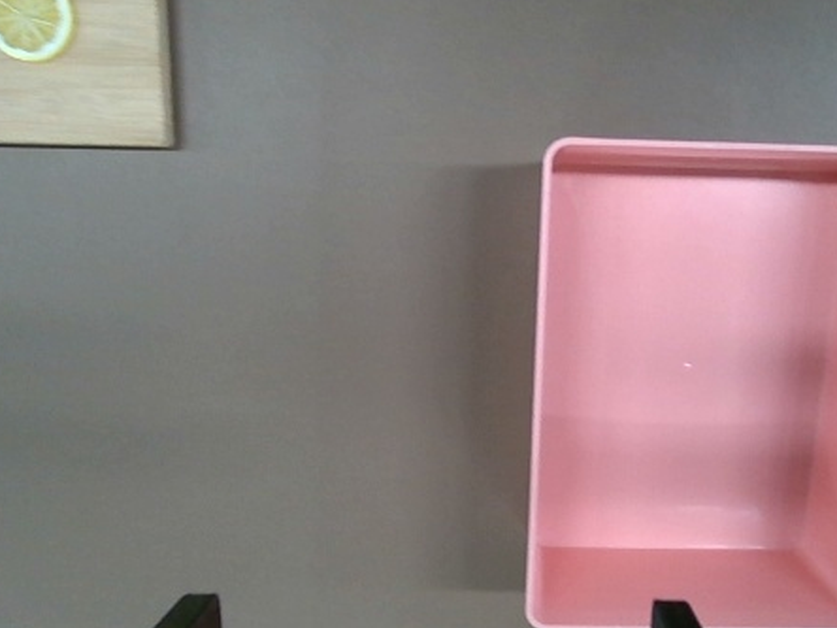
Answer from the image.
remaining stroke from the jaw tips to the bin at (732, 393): 39.5 cm
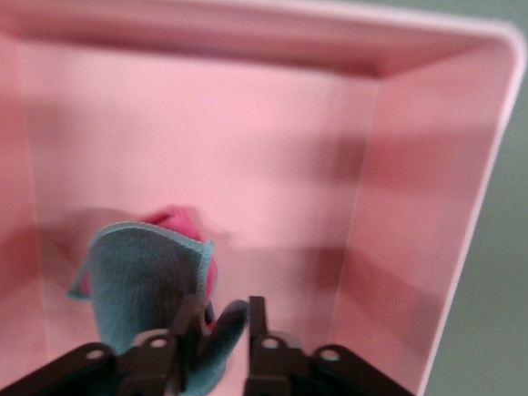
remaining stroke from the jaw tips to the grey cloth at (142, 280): 1.6 cm
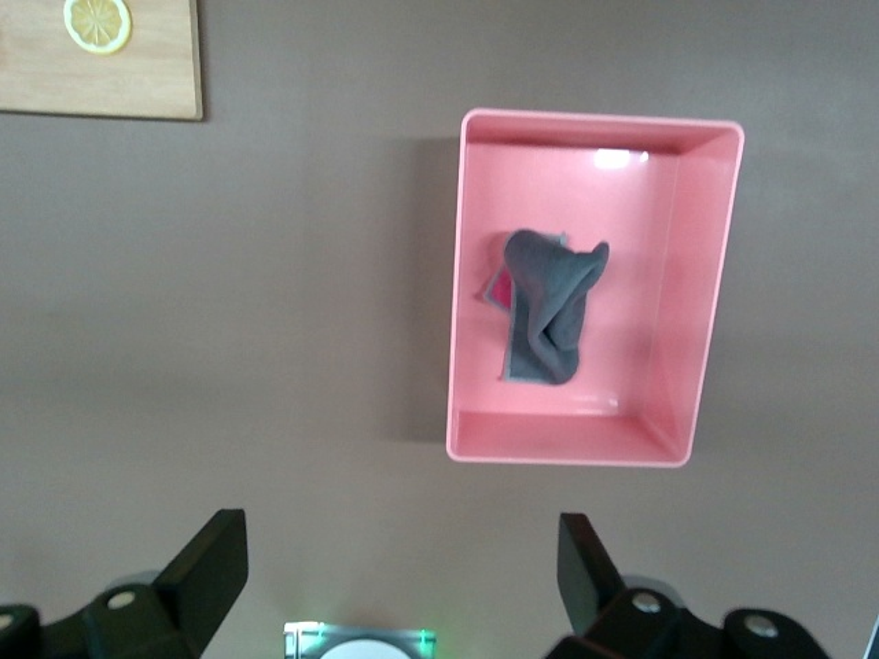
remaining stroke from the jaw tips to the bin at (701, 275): 35.3 cm
